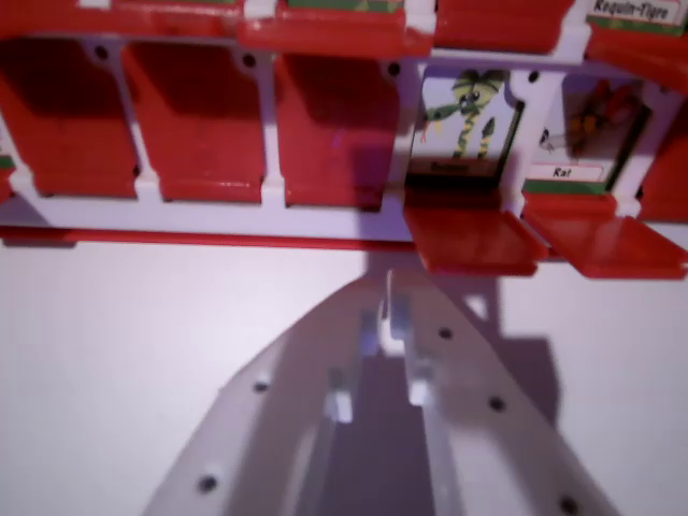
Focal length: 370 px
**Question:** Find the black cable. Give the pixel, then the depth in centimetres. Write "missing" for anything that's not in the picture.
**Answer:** missing

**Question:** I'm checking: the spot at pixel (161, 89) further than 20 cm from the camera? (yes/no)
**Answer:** No.

